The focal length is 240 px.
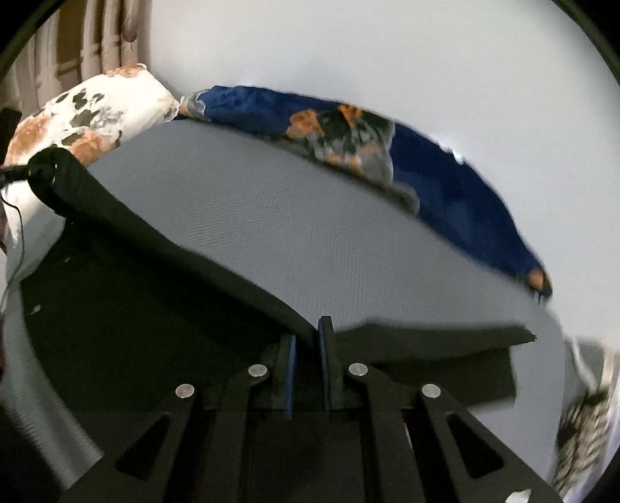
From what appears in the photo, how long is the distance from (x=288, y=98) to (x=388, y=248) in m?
0.347

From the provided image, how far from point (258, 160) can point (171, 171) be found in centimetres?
17.1

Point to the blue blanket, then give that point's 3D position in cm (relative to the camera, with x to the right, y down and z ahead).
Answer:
(445, 182), at (22.5, -13.4, 33.2)

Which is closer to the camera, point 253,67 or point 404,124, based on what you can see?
point 404,124

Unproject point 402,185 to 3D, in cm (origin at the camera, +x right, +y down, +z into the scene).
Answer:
(15.3, -12.8, 35.9)

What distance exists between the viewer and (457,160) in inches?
13.14

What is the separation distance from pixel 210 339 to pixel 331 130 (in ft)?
1.267

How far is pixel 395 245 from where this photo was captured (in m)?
0.342

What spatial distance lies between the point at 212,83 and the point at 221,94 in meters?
0.161

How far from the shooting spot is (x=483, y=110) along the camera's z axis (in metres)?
0.271

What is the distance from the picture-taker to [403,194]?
0.372 meters

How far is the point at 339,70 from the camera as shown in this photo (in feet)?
1.198

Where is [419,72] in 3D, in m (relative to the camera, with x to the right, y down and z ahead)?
(0.199, -0.342, 0.293)

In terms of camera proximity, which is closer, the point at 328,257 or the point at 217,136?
the point at 328,257

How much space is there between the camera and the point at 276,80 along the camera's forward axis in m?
0.441

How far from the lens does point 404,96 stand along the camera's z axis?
1.118 ft

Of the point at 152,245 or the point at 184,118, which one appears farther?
the point at 184,118

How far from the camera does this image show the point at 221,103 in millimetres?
440
